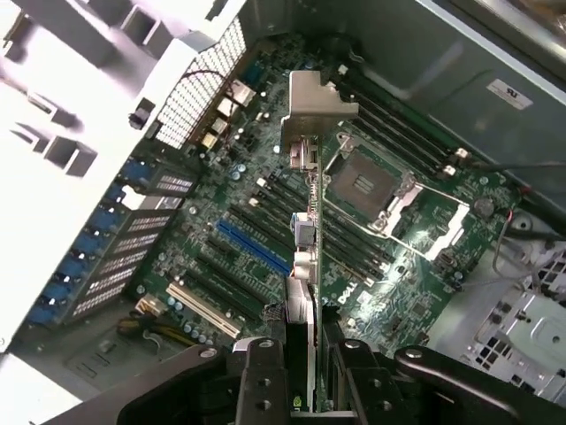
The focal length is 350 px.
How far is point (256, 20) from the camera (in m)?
0.278
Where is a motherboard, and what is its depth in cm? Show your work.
Pixel: (411, 220)
Opposite edges: (189, 147), (438, 314)
Apparent size = √((438 − 189)² + (314 − 147)²) = 300 px
Physical size ≈ 30.4 cm
Depth = focal length × physical size ÷ apparent size = 350 × 30.4 ÷ 300 = 35.5 cm
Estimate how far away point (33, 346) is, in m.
0.236
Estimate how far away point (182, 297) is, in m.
0.350
